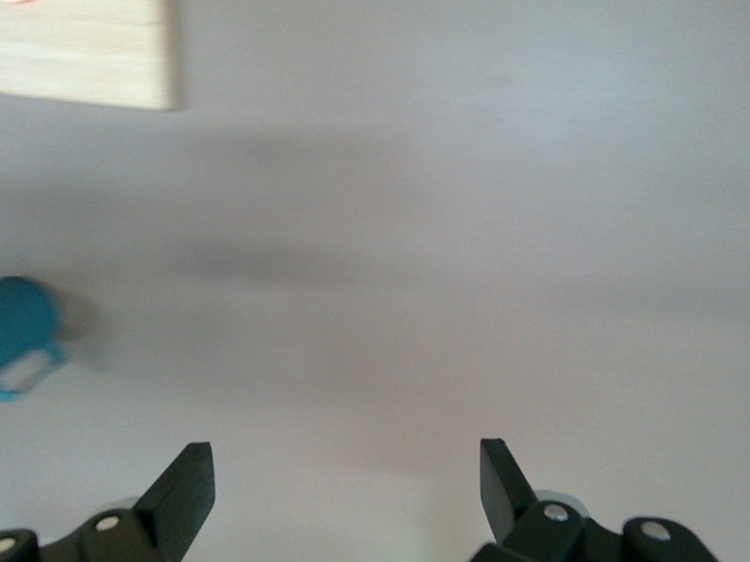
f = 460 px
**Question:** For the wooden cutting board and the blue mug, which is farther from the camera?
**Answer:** The blue mug

